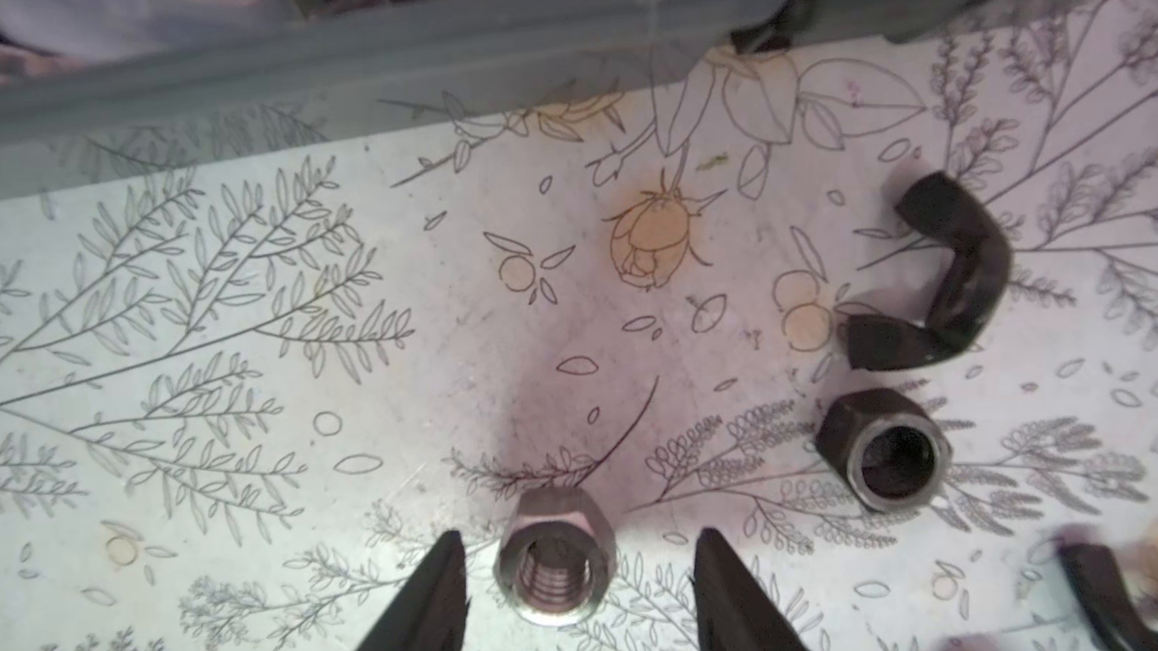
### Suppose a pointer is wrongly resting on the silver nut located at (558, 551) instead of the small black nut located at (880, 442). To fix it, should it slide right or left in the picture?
right

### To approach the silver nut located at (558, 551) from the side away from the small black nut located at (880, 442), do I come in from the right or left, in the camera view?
left

